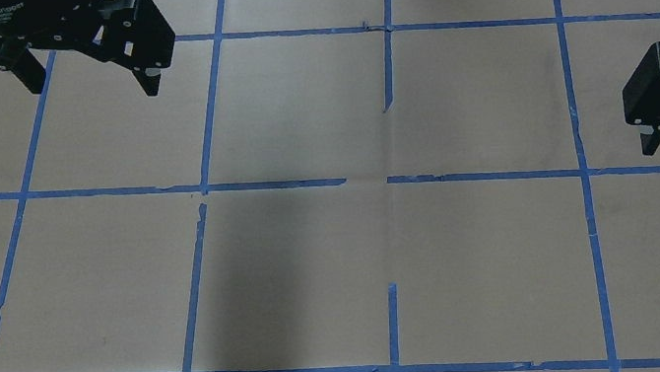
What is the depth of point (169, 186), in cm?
89.9
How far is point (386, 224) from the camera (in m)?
0.861
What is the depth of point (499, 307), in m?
0.804
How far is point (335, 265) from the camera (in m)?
0.839
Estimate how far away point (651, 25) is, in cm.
95.6
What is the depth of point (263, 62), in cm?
97.4
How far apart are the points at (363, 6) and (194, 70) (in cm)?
25.9
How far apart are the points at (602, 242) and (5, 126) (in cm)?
80.8
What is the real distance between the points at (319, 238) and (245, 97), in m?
0.234
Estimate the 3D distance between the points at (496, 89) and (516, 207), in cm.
17.4
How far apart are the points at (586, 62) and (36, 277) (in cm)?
77.0
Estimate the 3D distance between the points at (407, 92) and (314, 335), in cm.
35.2
